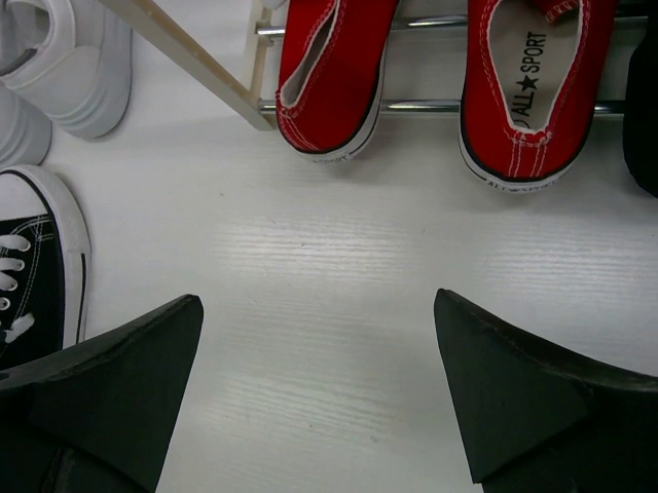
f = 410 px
- Which would the camera see as farther away: the spot at pixel <321, 240> or the red canvas sneakers at <329, 72>?
- The spot at pixel <321, 240>
- From this vantage point, how far off is the spot at pixel <250, 226> (mm)? No need to be exact.
- Approximately 310mm
- Does the spot at pixel <414, 306> lie farther from the camera than the spot at pixel <193, 243>?
- No
- Using depth, how far is the spot at pixel <321, 240> from the spot at pixel <352, 467> (mm)? No need to be exact.
- Approximately 154mm
- Estimate the distance between the camera and the spot at pixel <319, 42>. Report lengths in mm. No need to be exact.
- Approximately 219mm
